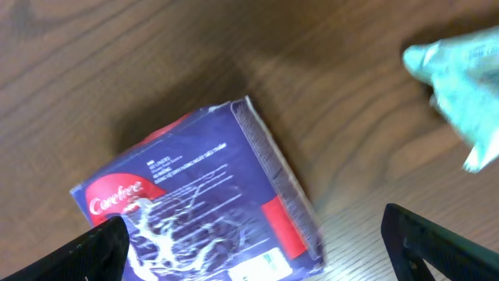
Relative to the end effector, the pale green packet falls on the right.
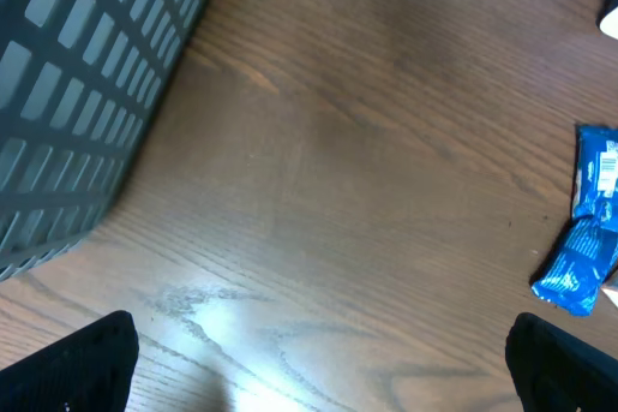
Relative to the end effector, the blue packet falls on the right.
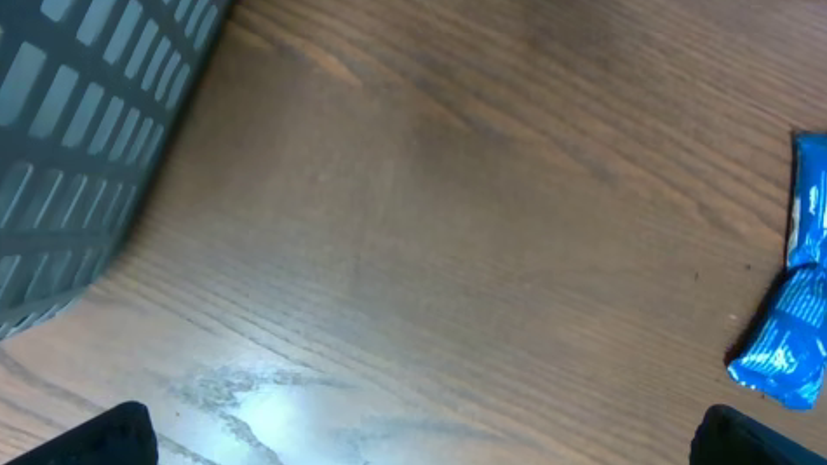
Relative to the end effector, the blue packet falls on the right.
